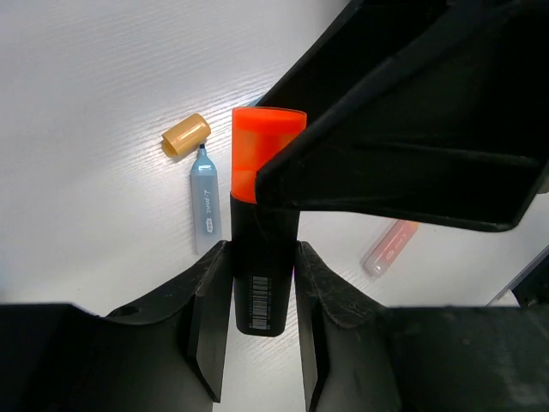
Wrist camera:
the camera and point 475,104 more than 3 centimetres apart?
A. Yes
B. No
A

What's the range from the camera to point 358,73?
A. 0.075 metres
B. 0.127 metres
B

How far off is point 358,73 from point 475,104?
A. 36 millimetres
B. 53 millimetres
B

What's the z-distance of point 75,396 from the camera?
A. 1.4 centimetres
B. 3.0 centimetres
B

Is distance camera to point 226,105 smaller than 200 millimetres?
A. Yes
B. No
B

